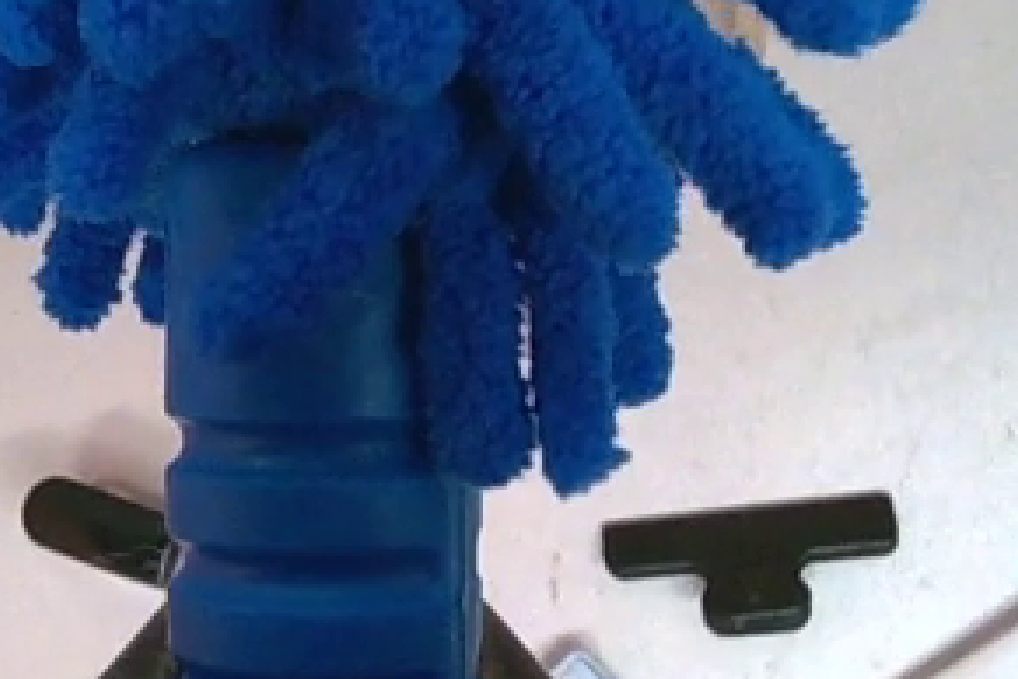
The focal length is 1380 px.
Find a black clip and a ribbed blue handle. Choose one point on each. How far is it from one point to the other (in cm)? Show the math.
Black clip: at (746, 554), depth: about 48.3 cm
Ribbed blue handle: at (327, 579), depth: about 10.5 cm
Offset across the image: about 14.6 cm
Depth offset = 48.3 - 10.5 = 37.8 cm
Total distance = sqrt(offset across the image^2 + depth offset^2) = sqrt(14.6^2 + 37.8^2) = 40.5 cm
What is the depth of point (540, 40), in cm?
8.9
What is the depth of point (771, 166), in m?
0.09
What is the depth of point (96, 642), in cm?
55.8
